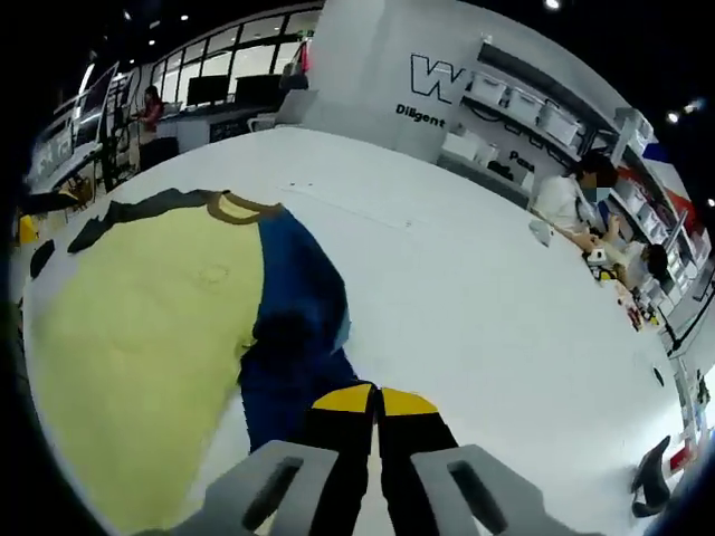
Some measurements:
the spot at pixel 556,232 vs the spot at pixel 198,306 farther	The spot at pixel 556,232.
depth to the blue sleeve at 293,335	7.0 inches.
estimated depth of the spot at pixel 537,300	12.8 inches.
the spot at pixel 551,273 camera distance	16.8 inches.
